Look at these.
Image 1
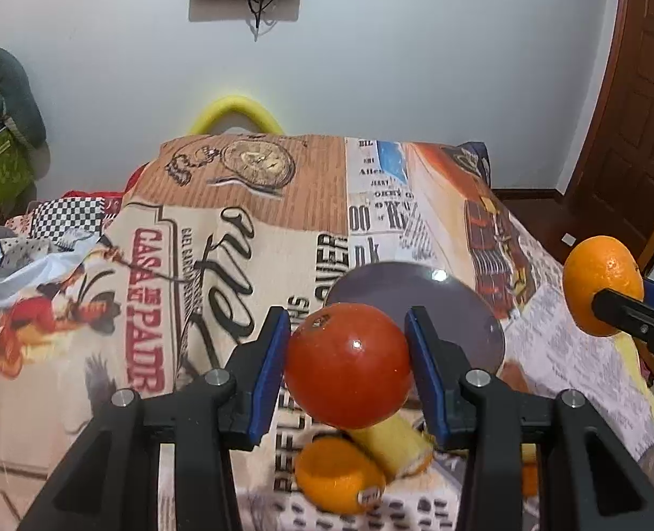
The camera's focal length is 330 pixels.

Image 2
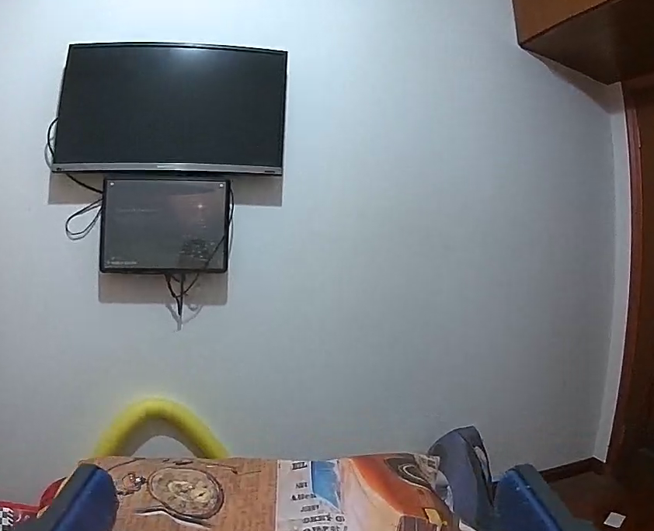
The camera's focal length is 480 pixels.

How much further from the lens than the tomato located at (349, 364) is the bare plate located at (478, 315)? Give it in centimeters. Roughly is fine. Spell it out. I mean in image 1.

twenty-four centimetres

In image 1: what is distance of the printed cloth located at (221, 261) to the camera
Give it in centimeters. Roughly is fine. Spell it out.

thirty-five centimetres

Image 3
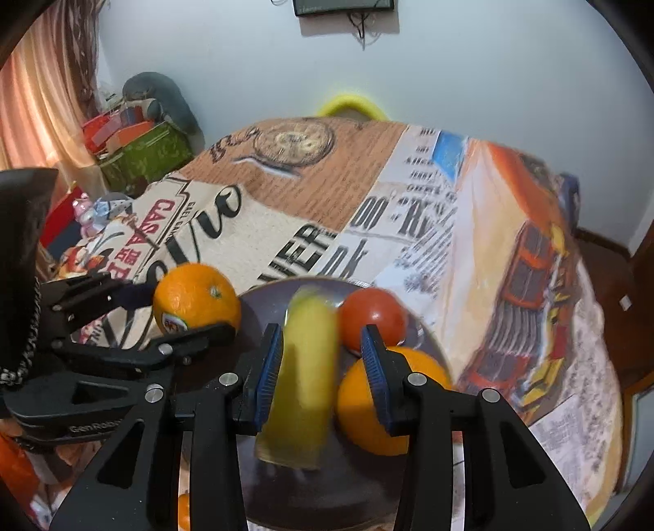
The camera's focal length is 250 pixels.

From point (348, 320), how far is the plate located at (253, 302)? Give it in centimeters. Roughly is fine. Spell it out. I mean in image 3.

eight centimetres

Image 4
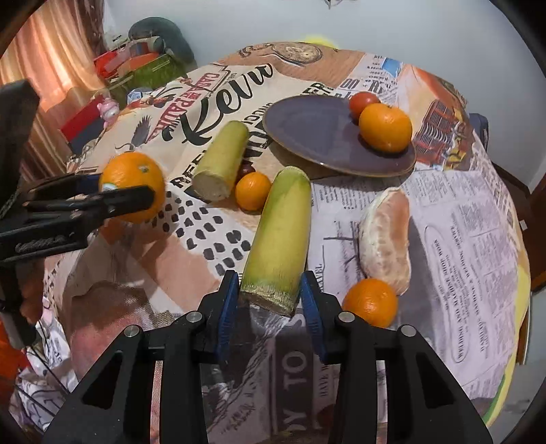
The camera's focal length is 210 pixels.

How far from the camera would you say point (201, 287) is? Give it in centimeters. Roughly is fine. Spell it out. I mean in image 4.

fourteen centimetres

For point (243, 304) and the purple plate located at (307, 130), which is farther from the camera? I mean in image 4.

the purple plate located at (307, 130)

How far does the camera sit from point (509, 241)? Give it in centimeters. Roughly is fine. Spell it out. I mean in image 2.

one hundred eighty-five centimetres

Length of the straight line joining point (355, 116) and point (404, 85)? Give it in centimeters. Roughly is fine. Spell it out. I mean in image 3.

twenty-six centimetres

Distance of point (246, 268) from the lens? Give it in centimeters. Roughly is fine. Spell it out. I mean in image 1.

thirty-seven centimetres

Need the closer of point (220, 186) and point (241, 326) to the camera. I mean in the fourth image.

point (241, 326)

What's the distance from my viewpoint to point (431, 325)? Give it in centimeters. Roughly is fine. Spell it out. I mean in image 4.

eleven centimetres

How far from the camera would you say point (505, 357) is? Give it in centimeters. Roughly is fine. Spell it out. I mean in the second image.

one hundred eighty-five centimetres

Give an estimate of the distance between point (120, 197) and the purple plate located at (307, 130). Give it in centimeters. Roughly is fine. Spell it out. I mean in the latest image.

twenty-one centimetres

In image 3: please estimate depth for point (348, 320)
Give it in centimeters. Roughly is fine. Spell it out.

sixteen centimetres

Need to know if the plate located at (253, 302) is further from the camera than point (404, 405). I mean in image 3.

yes

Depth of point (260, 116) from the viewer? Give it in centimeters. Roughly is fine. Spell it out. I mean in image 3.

one hundred nine centimetres

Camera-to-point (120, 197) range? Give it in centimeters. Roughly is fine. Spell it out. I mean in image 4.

eleven centimetres

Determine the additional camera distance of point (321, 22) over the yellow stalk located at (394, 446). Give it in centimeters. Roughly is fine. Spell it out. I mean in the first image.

seventy-nine centimetres

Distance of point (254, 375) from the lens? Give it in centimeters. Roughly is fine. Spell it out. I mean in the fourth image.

eleven centimetres

